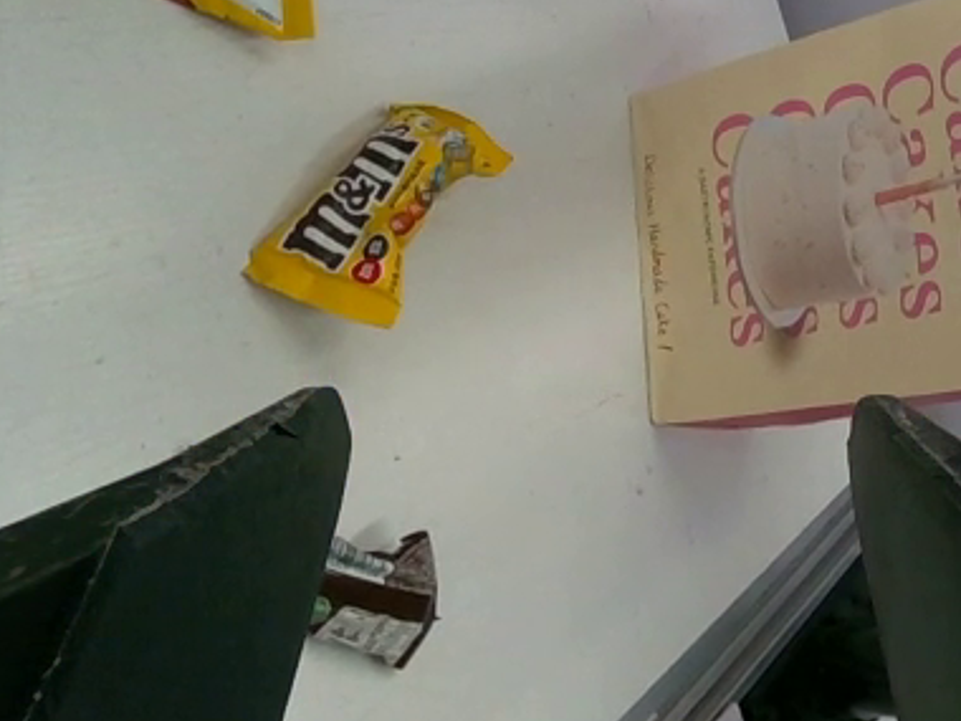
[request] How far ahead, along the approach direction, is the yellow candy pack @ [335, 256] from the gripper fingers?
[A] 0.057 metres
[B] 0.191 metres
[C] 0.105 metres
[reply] B
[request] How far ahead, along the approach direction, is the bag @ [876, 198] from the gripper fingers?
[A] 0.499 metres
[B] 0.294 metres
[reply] B
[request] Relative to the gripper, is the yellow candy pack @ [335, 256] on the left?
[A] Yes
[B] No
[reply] A
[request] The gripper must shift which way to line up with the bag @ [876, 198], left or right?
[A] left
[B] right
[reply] B
